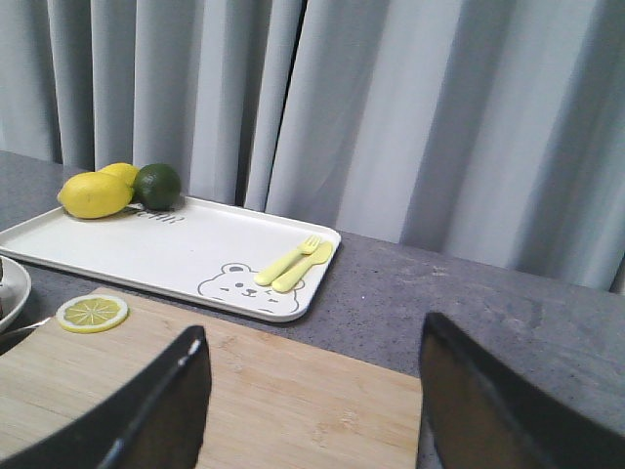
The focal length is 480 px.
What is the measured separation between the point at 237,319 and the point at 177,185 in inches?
12.19

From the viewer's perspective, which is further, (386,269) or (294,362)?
(386,269)

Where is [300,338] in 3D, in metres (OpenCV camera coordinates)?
(-0.016, 0.114, 0.479)

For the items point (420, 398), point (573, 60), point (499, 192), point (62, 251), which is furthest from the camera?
point (499, 192)

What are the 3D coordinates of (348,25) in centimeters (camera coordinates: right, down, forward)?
(4.6, -28.1, 68.0)

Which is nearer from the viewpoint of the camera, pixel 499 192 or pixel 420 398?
pixel 420 398

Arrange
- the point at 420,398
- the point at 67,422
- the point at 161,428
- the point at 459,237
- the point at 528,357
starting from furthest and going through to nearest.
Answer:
the point at 459,237
the point at 528,357
the point at 420,398
the point at 67,422
the point at 161,428

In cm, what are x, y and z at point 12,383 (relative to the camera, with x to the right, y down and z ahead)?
(-22.2, 11.6, 35.3)

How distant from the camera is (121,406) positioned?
7.9 cm

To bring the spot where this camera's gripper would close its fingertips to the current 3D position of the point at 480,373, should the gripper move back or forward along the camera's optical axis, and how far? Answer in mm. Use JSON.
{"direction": "back", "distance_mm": 31}

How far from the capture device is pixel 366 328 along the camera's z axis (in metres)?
0.511

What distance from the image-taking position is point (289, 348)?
0.434 metres

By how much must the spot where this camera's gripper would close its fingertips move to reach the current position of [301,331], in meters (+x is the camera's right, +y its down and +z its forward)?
(-0.016, 0.078, 0.373)

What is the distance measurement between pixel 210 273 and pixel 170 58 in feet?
1.319

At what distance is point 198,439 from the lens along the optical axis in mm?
110

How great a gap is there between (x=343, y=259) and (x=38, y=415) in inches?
16.18

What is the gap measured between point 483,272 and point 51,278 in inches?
21.57

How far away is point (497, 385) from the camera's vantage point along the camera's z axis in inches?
3.21

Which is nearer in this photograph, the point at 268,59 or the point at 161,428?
the point at 161,428

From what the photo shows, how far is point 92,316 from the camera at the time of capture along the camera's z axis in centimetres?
43.6

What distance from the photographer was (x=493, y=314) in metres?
0.574

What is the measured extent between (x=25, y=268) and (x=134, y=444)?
1.776 feet

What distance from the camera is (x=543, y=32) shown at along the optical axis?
62.1 cm

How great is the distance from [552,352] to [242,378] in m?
0.335

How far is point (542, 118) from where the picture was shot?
64.6cm

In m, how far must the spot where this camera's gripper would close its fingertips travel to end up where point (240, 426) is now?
0.257

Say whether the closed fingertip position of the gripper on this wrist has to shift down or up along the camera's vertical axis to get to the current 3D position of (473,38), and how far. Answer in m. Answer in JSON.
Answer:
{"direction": "up", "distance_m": 0.280}
